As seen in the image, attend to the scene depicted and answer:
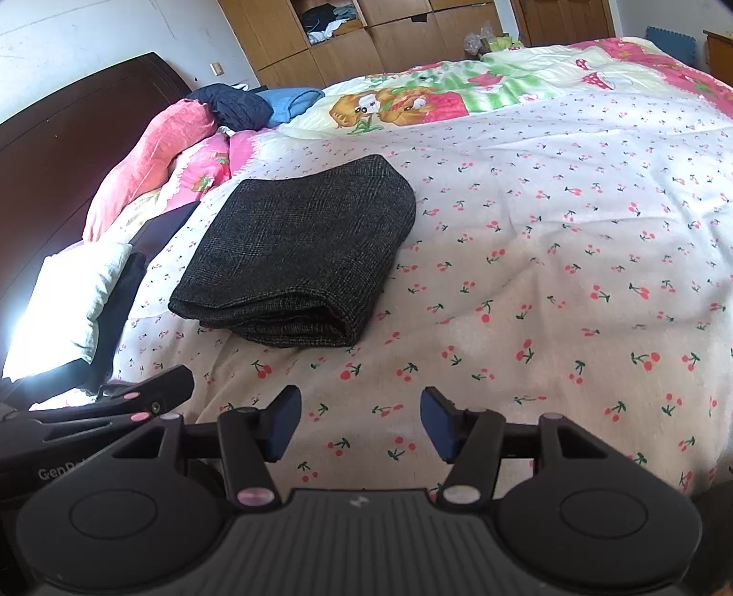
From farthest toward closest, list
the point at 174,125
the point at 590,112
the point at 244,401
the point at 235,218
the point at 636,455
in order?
the point at 174,125 > the point at 590,112 > the point at 235,218 > the point at 244,401 > the point at 636,455

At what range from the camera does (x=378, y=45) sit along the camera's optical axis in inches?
69.16

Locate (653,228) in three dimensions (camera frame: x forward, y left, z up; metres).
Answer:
(0.222, -0.250, 0.064)

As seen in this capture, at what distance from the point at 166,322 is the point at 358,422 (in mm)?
302

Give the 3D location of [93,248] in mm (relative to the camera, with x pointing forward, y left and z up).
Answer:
(404, 412, 80)

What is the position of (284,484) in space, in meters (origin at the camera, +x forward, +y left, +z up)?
(0.167, 0.044, -0.101)

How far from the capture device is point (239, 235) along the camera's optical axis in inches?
13.34

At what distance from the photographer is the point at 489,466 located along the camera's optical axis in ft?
0.207

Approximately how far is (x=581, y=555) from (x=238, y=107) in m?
1.054

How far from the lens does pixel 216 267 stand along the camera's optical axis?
32.1 centimetres

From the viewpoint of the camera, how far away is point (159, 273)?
0.443 metres

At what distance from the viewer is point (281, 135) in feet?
2.344

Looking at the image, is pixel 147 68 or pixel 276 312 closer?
pixel 276 312

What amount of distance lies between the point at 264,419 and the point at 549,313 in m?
0.178

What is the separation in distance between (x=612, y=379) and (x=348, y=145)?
0.488 metres

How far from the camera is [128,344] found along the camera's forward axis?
361mm

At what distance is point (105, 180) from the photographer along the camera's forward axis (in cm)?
60.7

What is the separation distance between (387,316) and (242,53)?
7.947 ft

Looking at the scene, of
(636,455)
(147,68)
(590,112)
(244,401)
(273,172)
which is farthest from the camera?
(147,68)

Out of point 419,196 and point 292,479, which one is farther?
point 419,196

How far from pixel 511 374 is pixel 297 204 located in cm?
26.2

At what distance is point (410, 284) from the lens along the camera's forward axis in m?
0.269
